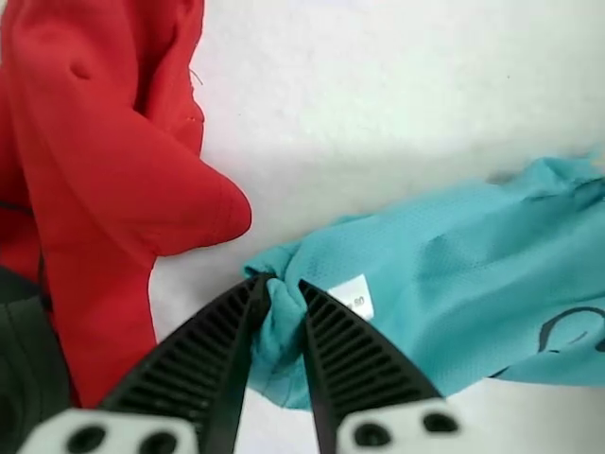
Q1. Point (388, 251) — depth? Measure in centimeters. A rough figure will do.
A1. 16cm.

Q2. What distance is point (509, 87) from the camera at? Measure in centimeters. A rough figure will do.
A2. 16cm.

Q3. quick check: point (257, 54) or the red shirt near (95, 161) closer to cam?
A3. The red shirt near (95, 161).

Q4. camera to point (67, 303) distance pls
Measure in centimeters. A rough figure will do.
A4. 15cm.

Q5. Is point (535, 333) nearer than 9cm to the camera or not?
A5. No.

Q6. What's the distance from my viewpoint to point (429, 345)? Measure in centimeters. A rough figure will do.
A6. 17cm.

